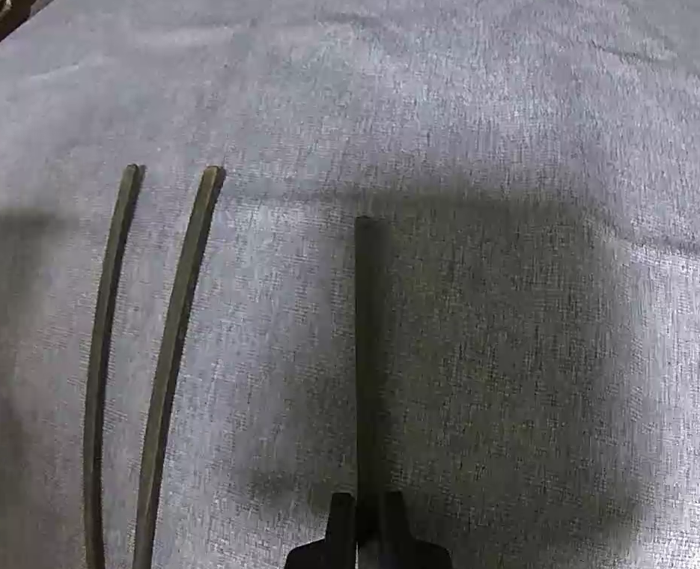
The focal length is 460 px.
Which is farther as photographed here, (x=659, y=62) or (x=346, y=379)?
(x=659, y=62)

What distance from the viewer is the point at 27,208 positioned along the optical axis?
19.3cm

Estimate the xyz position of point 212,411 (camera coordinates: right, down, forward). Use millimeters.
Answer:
(-43, 38, 134)

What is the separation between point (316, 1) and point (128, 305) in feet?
0.58

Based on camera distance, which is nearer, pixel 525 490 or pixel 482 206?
pixel 525 490

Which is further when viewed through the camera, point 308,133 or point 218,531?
point 308,133

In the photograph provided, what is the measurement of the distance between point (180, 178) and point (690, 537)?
22.0 cm

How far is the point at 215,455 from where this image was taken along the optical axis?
0.422 ft

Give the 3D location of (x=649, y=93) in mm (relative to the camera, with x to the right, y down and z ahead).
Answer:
(126, -92, 158)

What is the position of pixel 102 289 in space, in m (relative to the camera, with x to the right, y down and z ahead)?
(-0.096, -0.002, 0.161)

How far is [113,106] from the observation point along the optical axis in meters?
0.21

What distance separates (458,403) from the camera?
0.12 meters

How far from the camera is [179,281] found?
0.15 m

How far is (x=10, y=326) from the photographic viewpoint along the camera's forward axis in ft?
0.55

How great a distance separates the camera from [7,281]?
0.582 feet

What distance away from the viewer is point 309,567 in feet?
0.27

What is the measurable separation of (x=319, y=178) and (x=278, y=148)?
0.94 inches

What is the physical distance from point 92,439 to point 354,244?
11.3 cm

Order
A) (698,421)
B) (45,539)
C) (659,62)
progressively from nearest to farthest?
(698,421), (45,539), (659,62)

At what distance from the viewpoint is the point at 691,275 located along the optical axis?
0.12 metres

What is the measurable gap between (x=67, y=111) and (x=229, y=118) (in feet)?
0.40

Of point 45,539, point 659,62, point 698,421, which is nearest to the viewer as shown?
point 698,421

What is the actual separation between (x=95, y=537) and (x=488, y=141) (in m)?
0.20
